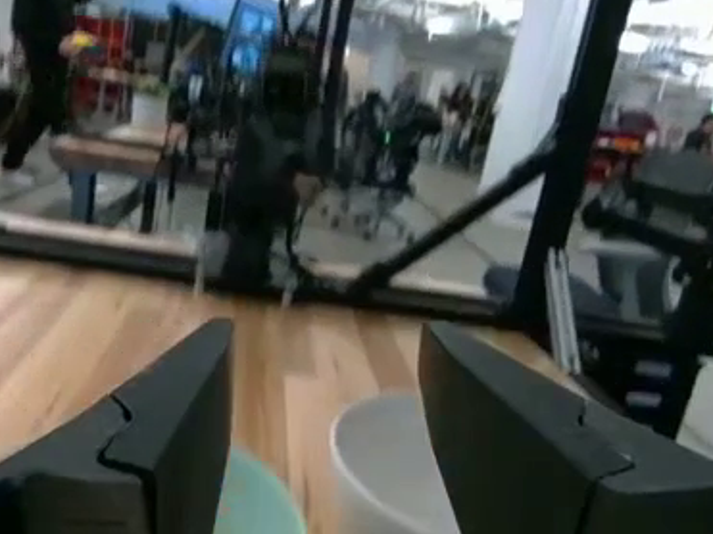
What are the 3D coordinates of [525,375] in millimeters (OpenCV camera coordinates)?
(22, 14, 86)

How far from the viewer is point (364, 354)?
660 millimetres

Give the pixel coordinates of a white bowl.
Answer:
(402, 488)

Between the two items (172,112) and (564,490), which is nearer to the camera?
(564,490)

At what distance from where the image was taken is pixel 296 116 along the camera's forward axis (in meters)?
0.587

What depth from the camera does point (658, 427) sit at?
0.883 meters

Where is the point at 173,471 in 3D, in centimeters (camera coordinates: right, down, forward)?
(-2.0, 2.3, 6.8)

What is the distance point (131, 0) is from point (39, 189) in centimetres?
150.6

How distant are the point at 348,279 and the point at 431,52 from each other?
4.350 m

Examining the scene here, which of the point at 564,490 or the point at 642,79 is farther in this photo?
the point at 642,79

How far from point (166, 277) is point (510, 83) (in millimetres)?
4306

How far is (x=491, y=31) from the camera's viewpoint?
4.805 metres

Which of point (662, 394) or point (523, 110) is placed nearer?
point (662, 394)

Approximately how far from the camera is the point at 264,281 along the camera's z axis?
75.9 cm

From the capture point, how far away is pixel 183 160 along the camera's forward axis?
1719mm

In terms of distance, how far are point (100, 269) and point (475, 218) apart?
46.7 cm

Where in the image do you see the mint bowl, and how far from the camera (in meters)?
(262, 508), 0.292 meters

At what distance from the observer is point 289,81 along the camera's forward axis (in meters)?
0.607

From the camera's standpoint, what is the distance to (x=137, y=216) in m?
2.234
